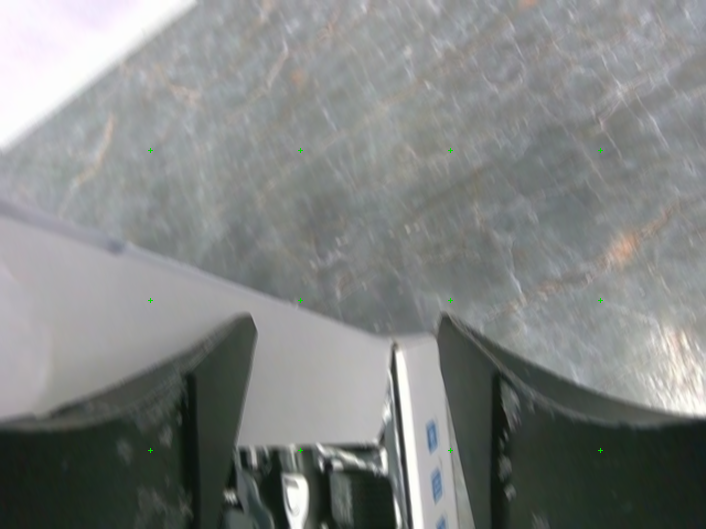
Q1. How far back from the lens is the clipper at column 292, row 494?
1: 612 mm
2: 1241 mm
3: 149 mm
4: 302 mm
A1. 4

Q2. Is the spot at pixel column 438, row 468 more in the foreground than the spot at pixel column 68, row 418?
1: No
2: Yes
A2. 1

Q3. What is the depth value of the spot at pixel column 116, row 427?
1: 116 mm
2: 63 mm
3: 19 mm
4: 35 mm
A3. 2

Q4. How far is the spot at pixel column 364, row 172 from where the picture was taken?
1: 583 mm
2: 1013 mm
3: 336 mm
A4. 3

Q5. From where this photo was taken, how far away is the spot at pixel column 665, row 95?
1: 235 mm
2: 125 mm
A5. 1

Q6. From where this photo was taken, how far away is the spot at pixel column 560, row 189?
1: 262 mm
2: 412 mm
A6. 1

